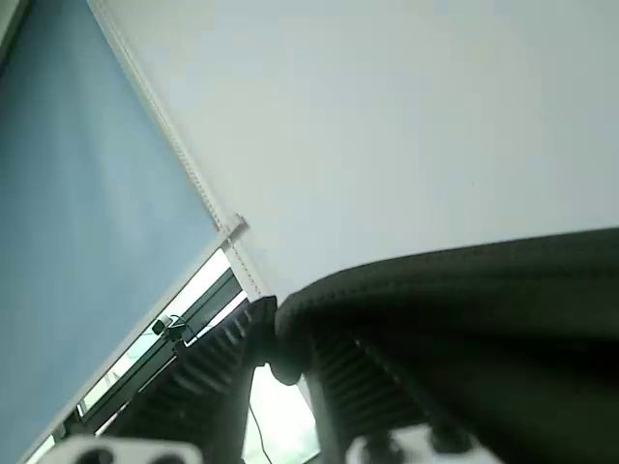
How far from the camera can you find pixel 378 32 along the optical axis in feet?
2.302

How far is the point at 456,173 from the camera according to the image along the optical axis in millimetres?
607

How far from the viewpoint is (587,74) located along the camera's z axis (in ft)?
1.755

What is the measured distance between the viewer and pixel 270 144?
2.617 feet

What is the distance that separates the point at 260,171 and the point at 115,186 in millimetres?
468

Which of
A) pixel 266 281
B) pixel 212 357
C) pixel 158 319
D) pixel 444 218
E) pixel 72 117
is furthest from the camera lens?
pixel 72 117

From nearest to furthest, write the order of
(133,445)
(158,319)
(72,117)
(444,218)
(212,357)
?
1. (133,445)
2. (212,357)
3. (444,218)
4. (158,319)
5. (72,117)

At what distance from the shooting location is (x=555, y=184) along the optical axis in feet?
1.775

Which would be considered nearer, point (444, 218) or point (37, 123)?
point (444, 218)

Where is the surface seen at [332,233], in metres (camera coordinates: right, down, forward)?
(0.040, 0.001, 0.705)

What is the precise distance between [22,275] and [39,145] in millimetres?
382

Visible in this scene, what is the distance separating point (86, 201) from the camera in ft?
3.690

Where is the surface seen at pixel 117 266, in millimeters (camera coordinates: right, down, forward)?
(-447, 79, 1031)

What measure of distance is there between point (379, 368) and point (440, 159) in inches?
22.35

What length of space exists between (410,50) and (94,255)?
0.865 m

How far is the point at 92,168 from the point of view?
1.130 meters

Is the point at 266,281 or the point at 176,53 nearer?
the point at 266,281

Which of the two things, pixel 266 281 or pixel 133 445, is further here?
pixel 266 281

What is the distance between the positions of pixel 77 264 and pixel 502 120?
1018 millimetres

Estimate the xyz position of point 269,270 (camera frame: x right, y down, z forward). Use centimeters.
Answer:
(-6.7, 6.6, 76.5)

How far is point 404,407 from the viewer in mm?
87

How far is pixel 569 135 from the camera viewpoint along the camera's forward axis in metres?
0.539

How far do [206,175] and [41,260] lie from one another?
2.106 feet
